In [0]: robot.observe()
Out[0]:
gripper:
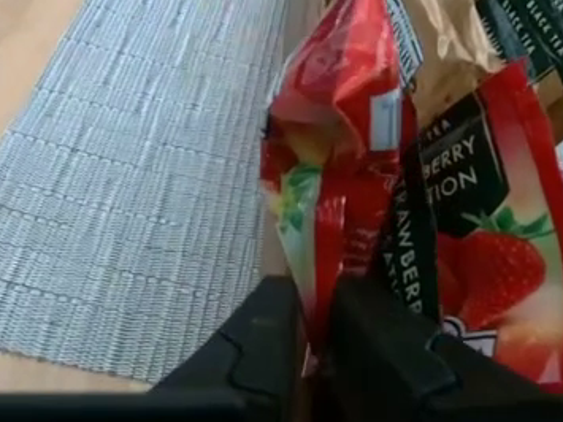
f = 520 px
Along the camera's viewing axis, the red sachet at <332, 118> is 3.9 in out.
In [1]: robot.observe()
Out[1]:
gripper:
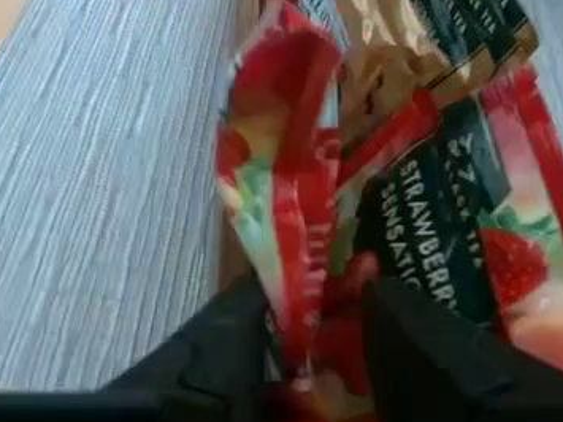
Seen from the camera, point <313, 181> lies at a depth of 4.1 in.
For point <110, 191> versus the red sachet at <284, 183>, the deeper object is point <110, 191>.
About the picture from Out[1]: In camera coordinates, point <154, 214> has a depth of 7.1 in.
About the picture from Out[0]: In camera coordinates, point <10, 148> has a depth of 7.2 in.
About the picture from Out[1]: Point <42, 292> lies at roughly 6.3 in from the camera.
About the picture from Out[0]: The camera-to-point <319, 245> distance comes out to 3.9 in.
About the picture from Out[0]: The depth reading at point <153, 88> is 8.3 in.
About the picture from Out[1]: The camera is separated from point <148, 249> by 6.9 in.
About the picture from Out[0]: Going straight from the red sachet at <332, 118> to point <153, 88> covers 5.2 in.
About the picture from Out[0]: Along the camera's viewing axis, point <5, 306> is 6.1 in out.
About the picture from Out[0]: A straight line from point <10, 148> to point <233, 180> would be 3.3 in long.
